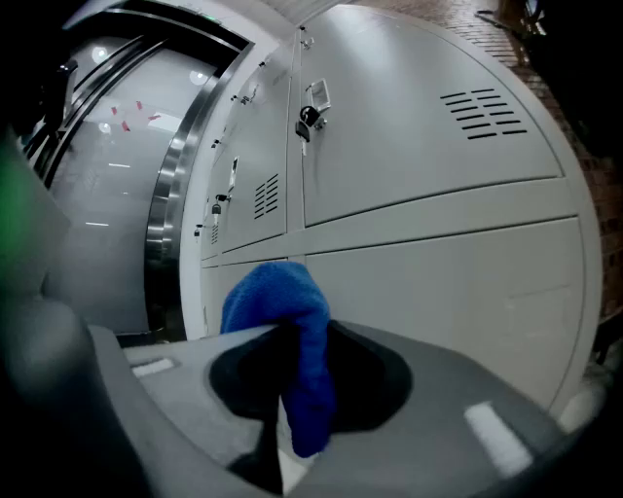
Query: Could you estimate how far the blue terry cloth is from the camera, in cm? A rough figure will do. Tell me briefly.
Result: Close to 9 centimeters.
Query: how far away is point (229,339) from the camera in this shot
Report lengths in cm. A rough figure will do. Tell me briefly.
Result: 6 centimeters from the camera.
